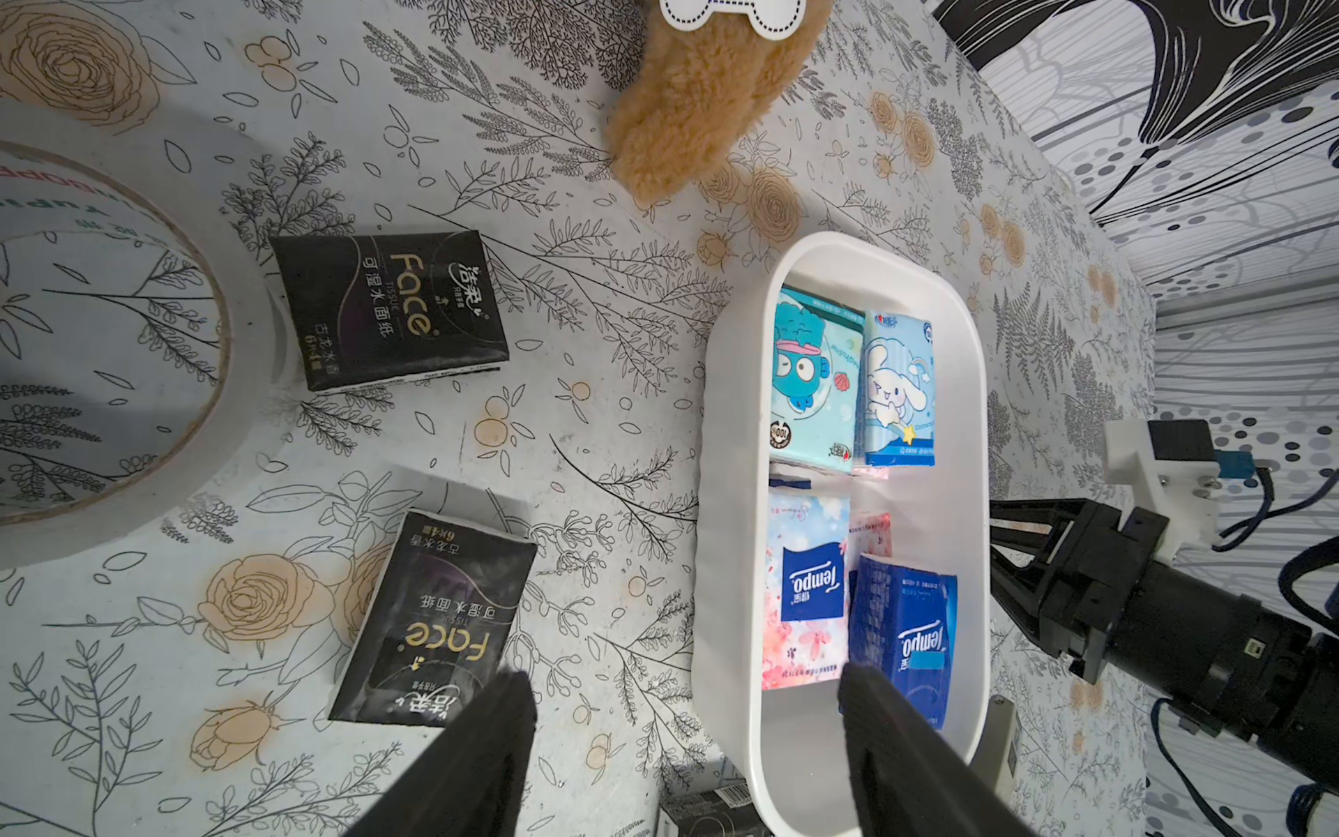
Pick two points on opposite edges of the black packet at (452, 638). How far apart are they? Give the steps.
Actual span ≈ 4.6 cm
Opposite edges: (369, 607), (501, 656)
Apparent span = sqrt((501 - 369)^2 + (656 - 607)^2) = 141 px
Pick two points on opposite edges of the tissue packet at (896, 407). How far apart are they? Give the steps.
Actual span ≈ 7.0 cm
Opposite edges: (895, 464), (898, 314)
Apparent span = sqrt((898 - 895)^2 + (464 - 314)^2) = 150 px
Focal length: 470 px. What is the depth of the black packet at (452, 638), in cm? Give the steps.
Depth = focal length * actual span / apparent span = 470 * 4.6 / 141 = 15.3 cm
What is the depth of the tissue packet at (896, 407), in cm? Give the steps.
Depth = focal length * actual span / apparent span = 470 * 7.0 / 150 = 21.9 cm
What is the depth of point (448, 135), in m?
0.20
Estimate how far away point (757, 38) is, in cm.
18.6
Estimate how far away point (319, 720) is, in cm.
16.2
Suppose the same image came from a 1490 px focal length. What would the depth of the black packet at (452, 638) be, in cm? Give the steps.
Depth = focal length * actual span / apparent span = 1490 * 4.6 / 141 = 48.6 cm
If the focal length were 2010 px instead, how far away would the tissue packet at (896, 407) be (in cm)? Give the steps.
Depth = focal length * actual span / apparent span = 2010 * 7.0 / 150 = 93.8 cm
